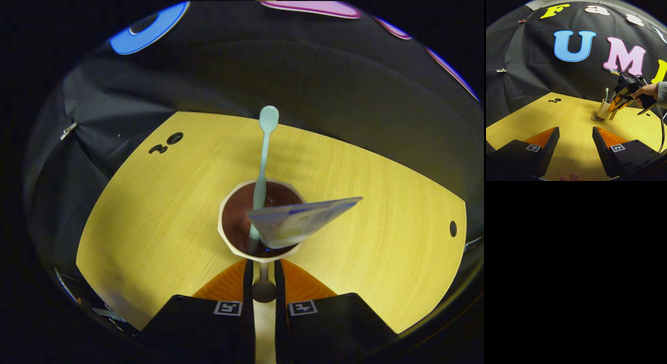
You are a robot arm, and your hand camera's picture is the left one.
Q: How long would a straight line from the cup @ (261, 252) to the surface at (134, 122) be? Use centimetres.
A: Looks like 71.3 centimetres.
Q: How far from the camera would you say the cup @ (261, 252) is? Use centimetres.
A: The camera is 11.5 centimetres from the cup @ (261, 252).
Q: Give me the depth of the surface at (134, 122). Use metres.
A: The surface at (134, 122) sits about 0.523 metres away.
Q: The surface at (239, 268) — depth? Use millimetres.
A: Roughly 119 millimetres.
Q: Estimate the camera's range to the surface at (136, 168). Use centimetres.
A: The surface at (136, 168) sits about 42.3 centimetres away.
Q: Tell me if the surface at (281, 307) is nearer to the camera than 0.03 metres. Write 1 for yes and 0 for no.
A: 0
